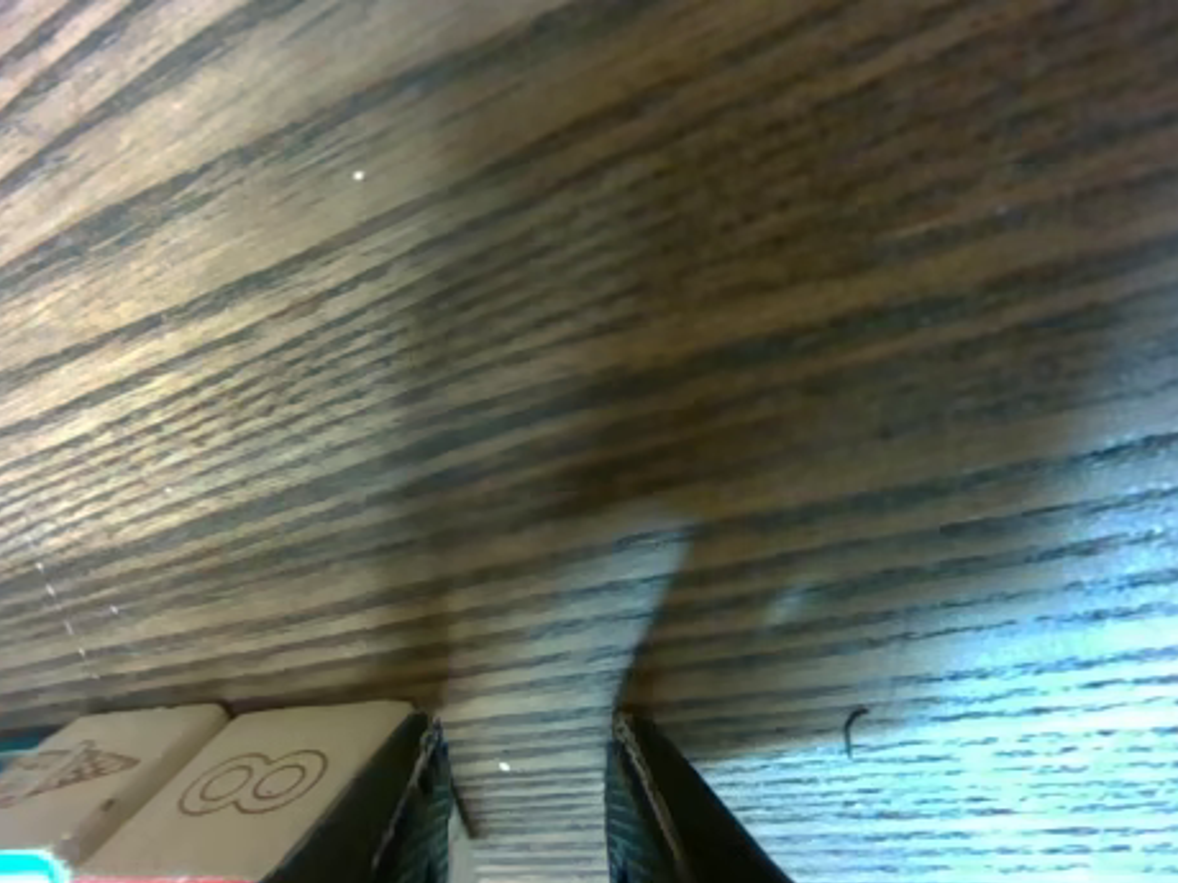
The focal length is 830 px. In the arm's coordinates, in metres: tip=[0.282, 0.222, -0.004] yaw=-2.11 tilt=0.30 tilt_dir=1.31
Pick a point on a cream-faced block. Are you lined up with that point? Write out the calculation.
Cream-faced block: at (226, 820)
Where the gripper would land: (533, 729)
Gap right in the picture: about -0.029 m
Gap up in the picture: about -0.002 m
Picture right, in the arm's axes = (cos(yaw), sin(yaw)) = (cos(-2.11), sin(-2.11)) = (-0.513, -0.858)
Picture up, in the arm's axes = (-sin(yaw), cos(yaw)) = (0.858, -0.513)
Move = gap right * picture right + gap up * picture up = -0.029 * (-0.513, -0.858) + (-0.002) * (0.858, -0.513) = (0.013, 0.026) m
Target = tip + move = (0.282, 0.222) + (0.013, 0.026) = (0.295, 0.248) m
Length of the move = sqrt(0.013^2 + 0.026^2) = 0.029 m
Lined up (within 0.02 m)? 0.029 >= 0.02, so no
